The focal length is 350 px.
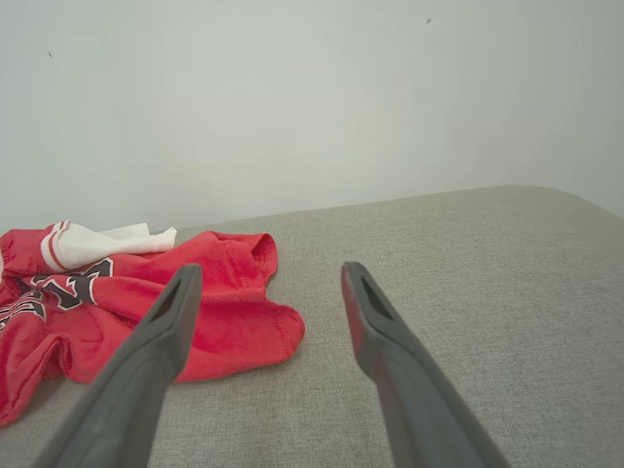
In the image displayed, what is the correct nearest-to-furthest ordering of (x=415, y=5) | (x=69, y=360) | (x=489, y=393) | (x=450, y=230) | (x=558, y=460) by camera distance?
(x=558, y=460), (x=489, y=393), (x=69, y=360), (x=450, y=230), (x=415, y=5)

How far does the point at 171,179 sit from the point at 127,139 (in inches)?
3.74

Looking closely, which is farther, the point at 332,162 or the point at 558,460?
the point at 332,162

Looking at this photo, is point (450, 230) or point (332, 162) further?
point (332, 162)

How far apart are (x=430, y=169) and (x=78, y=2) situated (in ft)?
2.01

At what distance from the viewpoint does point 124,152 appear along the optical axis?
59.6 centimetres

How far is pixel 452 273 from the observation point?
0.30 meters

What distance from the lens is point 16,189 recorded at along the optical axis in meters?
0.61

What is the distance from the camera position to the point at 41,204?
622 mm

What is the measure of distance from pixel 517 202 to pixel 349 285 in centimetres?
40.2

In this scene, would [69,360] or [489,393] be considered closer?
[489,393]

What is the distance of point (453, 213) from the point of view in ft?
1.33

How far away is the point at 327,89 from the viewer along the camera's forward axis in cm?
58.0

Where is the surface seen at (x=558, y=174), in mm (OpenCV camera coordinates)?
(438, -104, 659)

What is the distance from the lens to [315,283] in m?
0.30

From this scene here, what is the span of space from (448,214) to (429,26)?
322 millimetres

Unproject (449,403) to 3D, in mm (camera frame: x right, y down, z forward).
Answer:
(26, 32, 65)

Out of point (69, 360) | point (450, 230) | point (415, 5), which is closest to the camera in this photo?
point (69, 360)

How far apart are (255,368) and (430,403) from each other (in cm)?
17.7

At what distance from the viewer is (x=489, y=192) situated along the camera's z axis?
481 millimetres

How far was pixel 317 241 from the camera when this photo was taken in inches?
14.70

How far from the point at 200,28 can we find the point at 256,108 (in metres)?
0.14

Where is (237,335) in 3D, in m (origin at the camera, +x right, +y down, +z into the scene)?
(-0.047, 0.065, 0.219)
